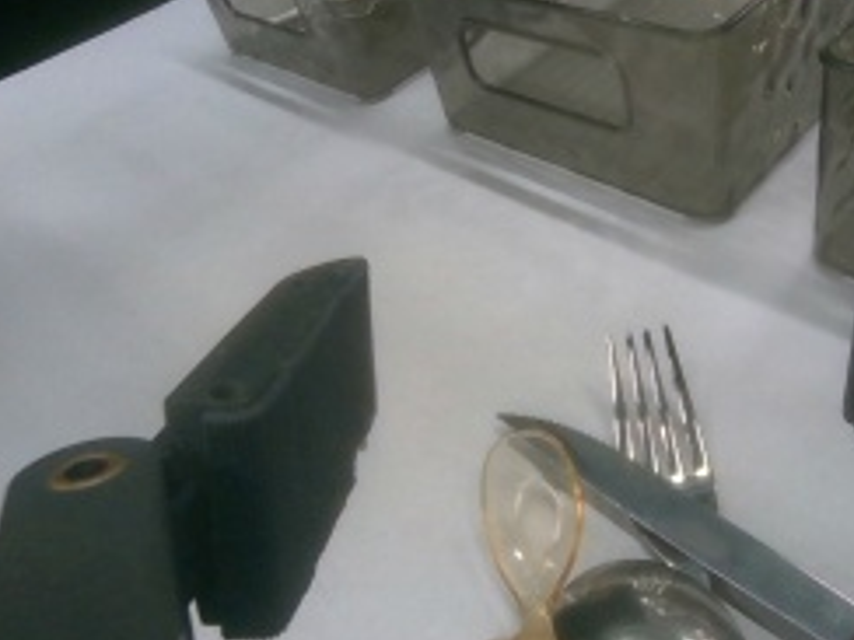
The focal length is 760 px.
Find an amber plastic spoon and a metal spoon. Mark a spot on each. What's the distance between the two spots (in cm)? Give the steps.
Amber plastic spoon: pixel (526, 512), depth ≈ 20.4 cm
Metal spoon: pixel (649, 627), depth ≈ 17.0 cm
Difference across the image ≈ 3.2 cm
Depth difference = 20.4 - 17.0 = 3.4 cm
Distance = sqrt(difference across the image^2 + depth difference^2) = sqrt(3.2^2 + 3.4^2) = 4.7 cm
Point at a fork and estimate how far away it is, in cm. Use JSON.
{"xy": [659, 414], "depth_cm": 22.0}
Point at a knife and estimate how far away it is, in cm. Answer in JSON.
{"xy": [712, 547], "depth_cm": 18.2}
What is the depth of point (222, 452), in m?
0.065
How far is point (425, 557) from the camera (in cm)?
20.1
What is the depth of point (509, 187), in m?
0.316
